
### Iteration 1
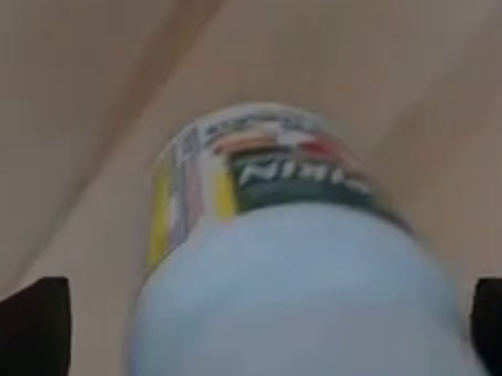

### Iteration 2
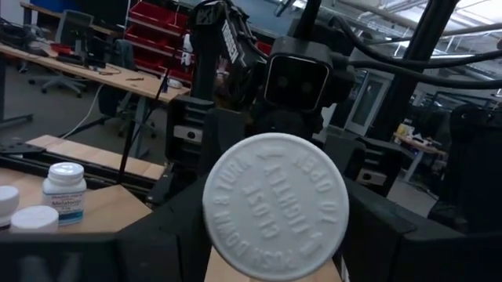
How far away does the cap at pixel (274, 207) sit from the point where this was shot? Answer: 74mm
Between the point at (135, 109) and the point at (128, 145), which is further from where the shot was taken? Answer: the point at (135, 109)
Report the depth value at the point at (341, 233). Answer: 74mm
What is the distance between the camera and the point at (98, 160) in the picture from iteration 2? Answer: 609mm
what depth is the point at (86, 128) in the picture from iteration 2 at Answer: 2652mm
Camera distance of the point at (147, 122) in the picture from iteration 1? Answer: 151mm
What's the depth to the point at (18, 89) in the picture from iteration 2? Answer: 3011mm
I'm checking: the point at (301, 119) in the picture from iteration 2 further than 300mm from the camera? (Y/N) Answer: N
